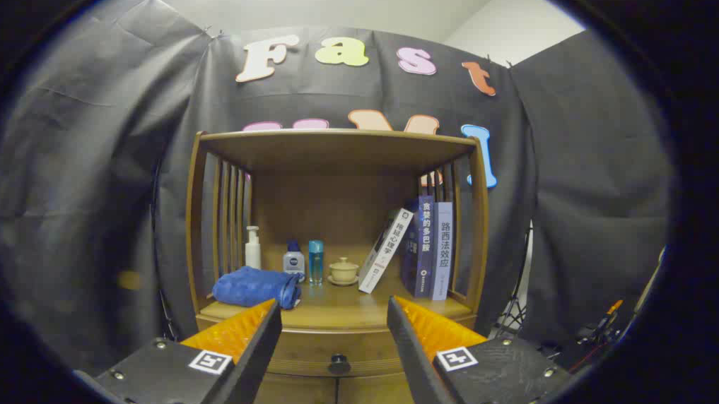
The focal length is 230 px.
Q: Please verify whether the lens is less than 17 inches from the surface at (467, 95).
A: Nope
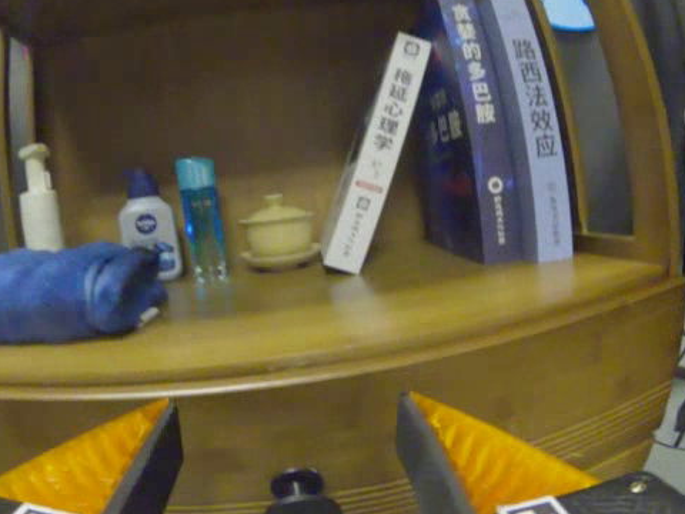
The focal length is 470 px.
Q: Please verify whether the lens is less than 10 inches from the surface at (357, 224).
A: Nope
